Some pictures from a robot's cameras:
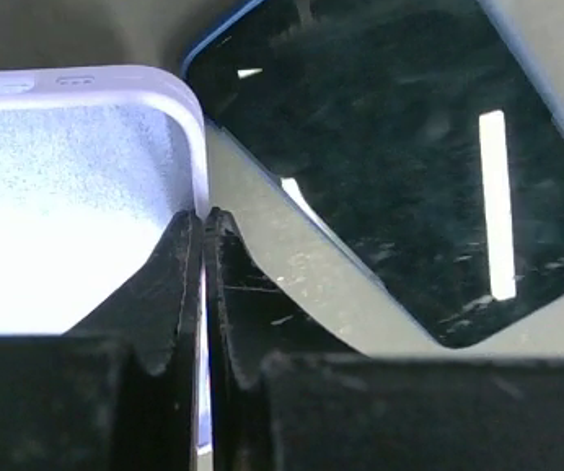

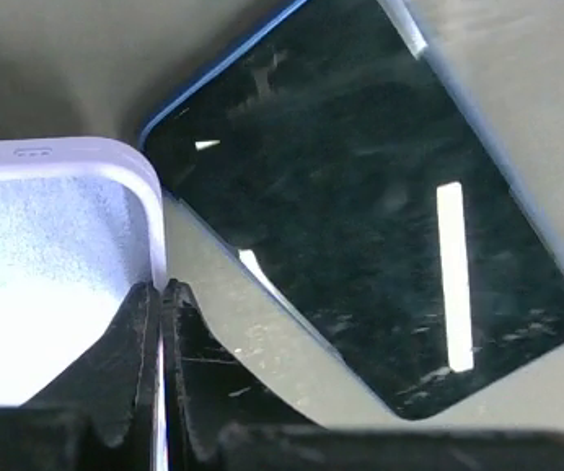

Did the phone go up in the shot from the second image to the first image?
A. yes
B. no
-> A.
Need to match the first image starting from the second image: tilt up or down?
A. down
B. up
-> A.
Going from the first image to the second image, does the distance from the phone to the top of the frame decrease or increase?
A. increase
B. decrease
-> A.
